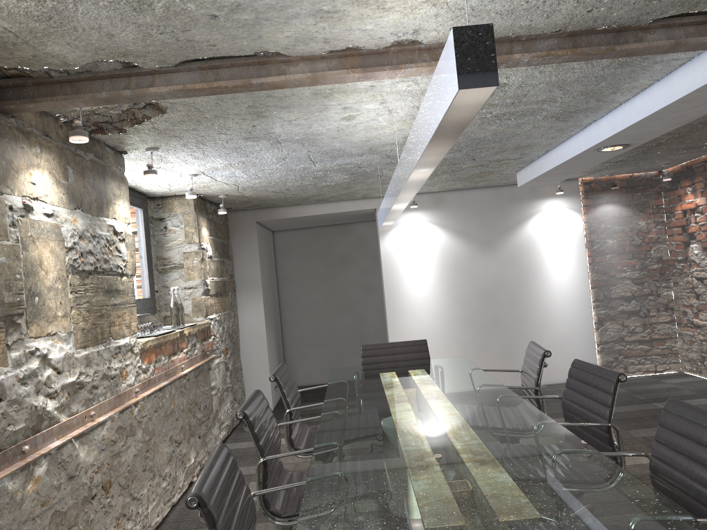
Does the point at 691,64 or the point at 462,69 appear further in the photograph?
the point at 691,64

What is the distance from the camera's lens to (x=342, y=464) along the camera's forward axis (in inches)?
78.8

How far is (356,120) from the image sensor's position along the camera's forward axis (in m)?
3.26

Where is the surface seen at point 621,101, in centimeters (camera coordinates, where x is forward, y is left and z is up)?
(338, -147, 90)

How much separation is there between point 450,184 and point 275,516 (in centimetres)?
429

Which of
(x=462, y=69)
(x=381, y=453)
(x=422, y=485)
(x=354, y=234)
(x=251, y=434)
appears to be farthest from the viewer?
(x=354, y=234)

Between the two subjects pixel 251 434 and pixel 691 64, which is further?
pixel 691 64

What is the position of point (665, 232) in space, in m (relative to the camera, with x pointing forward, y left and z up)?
(4.86, -2.47, 0.26)

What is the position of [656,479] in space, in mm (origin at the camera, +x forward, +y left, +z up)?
(1935, -957, -677)

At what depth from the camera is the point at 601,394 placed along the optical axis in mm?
2532

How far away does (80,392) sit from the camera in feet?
8.85

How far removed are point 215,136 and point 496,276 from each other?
13.1 ft

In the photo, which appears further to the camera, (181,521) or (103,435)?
(181,521)

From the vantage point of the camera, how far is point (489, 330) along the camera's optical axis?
6495mm

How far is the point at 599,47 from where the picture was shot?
88.8 inches

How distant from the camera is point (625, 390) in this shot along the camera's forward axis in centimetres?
584

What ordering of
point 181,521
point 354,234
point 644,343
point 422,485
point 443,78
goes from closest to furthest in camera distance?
point 443,78 < point 422,485 < point 181,521 < point 644,343 < point 354,234

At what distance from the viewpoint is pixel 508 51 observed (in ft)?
7.52

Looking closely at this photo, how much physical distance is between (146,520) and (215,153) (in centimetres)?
212

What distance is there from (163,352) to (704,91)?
329 cm

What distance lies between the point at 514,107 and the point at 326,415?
190cm

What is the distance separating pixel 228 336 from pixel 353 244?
8.31 feet

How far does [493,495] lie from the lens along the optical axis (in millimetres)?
1616
